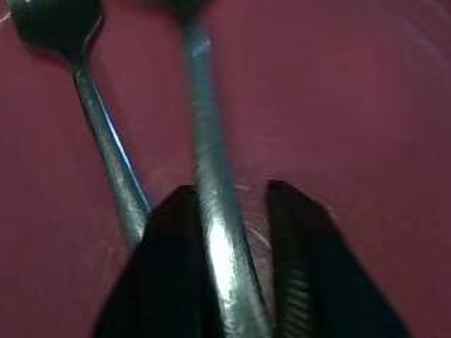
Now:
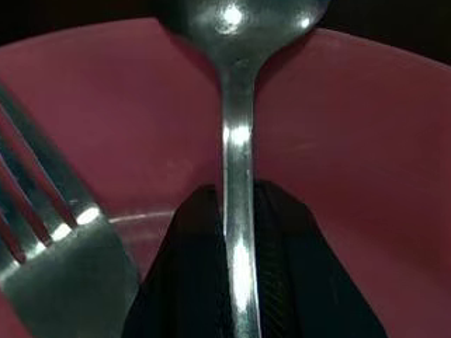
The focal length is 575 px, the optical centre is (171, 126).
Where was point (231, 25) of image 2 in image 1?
out of view
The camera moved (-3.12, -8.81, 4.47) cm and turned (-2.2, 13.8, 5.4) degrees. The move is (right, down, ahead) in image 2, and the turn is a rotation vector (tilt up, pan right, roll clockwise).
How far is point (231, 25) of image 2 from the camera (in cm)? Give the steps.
Same point in image 1: out of view, so can't triangulate
Depth by eye ≈ 10.8 cm
